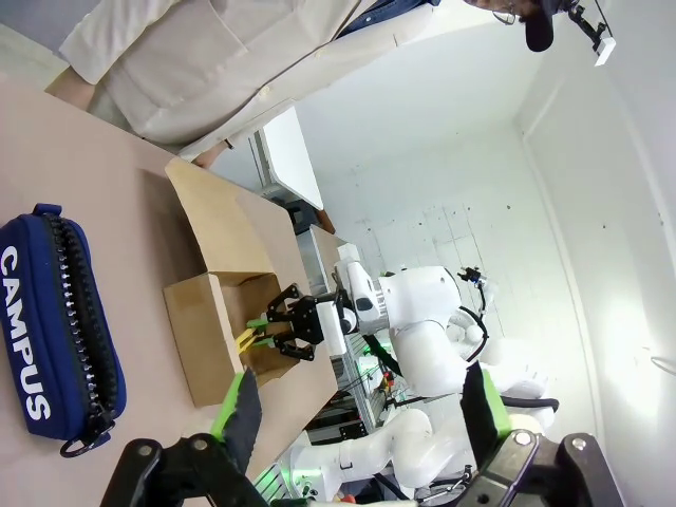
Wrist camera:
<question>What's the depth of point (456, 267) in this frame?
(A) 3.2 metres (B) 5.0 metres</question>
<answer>(A) 3.2 metres</answer>
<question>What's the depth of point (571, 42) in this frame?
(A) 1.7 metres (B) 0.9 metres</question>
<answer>(A) 1.7 metres</answer>
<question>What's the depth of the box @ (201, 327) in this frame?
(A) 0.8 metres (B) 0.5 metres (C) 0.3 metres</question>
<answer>(B) 0.5 metres</answer>
